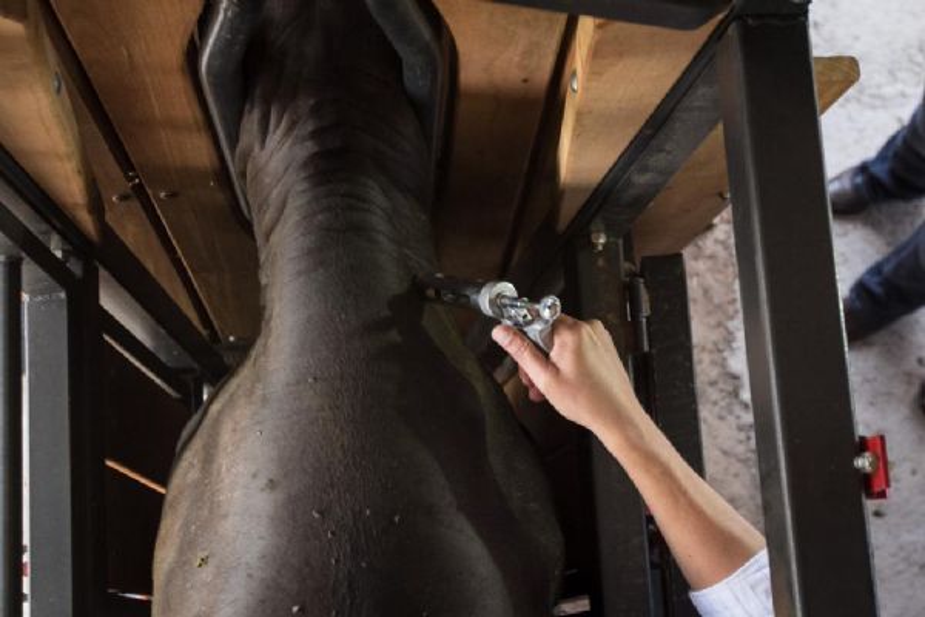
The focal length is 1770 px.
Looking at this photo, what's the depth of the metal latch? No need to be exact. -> about 2.6 meters
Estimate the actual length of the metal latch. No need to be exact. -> about 0.1 meters
